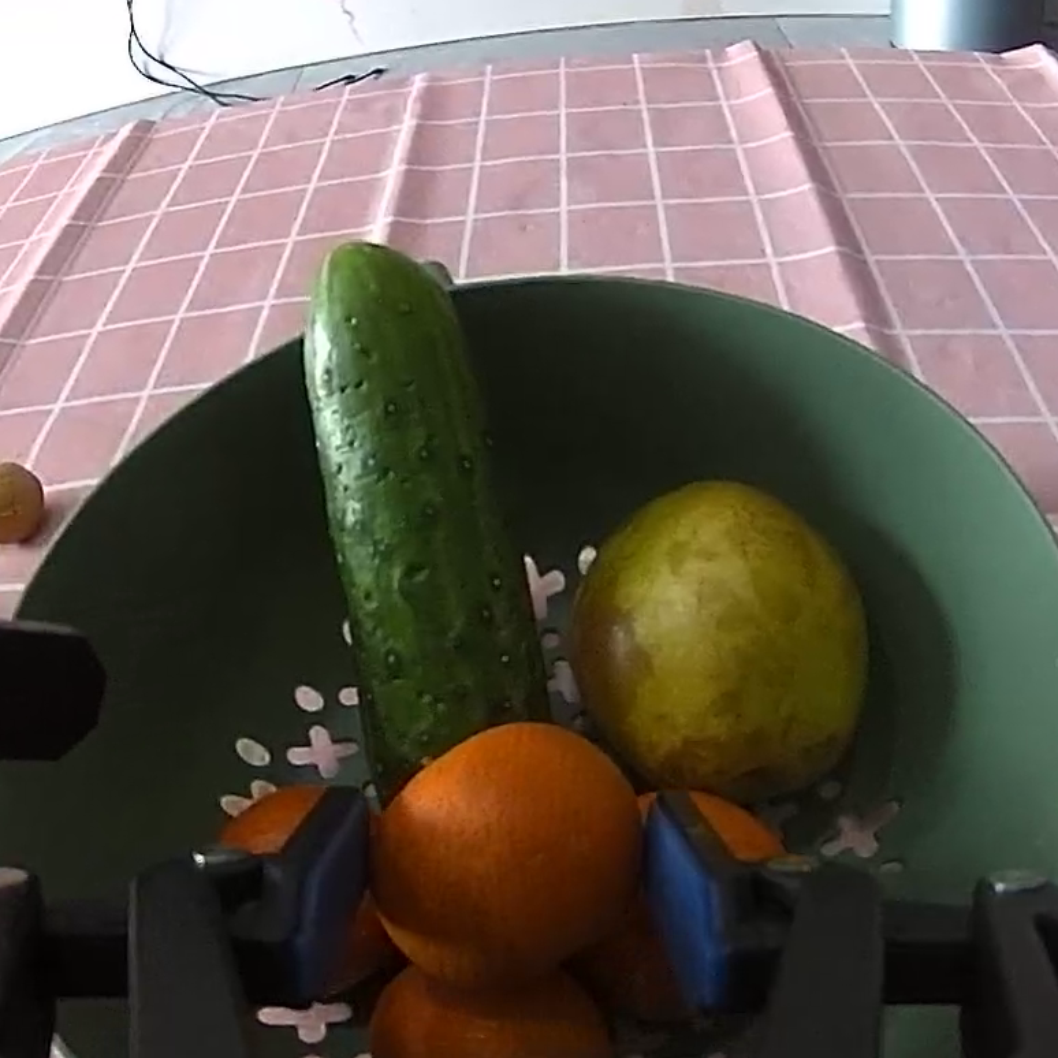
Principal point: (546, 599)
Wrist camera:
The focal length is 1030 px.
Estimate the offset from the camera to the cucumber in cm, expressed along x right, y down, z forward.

(-1.4, 0.5, 19.3)

